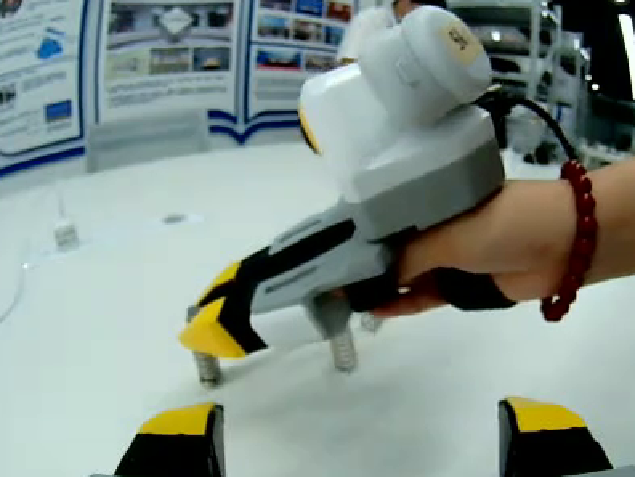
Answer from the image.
Prompt: Which one is deeper in the image, the pin at (209, 366) or pixel (523, 243)?
Response: the pin at (209, 366)

Prompt: Which one is deeper in the image, pixel (271, 26) or pixel (392, 236)?
Response: pixel (271, 26)

Prompt: Which one is deeper in the image, pixel (372, 66) or pixel (283, 440)?
Response: pixel (283, 440)

